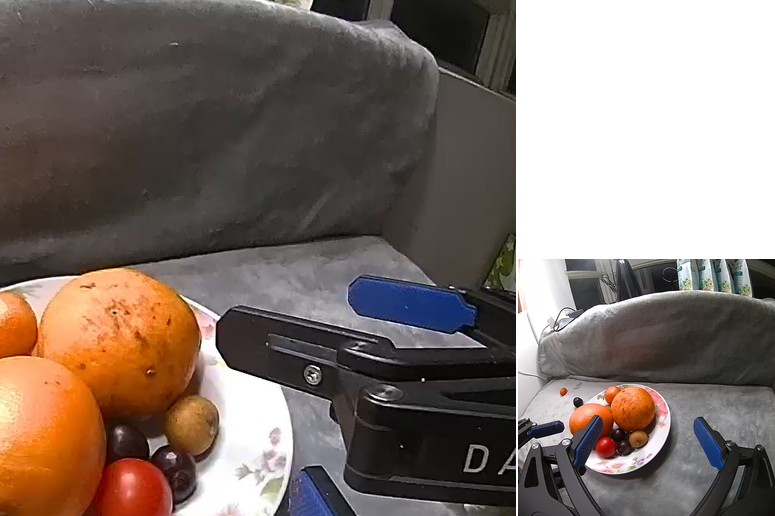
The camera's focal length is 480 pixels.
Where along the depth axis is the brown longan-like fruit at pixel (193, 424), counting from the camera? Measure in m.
0.195 m

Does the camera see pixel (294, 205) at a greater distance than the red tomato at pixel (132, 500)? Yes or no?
Yes

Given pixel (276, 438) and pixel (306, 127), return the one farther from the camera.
Pixel (306, 127)

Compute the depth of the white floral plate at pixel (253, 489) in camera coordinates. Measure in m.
0.175 m

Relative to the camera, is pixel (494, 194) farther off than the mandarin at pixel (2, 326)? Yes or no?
Yes

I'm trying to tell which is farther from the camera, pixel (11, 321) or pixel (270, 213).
Pixel (270, 213)

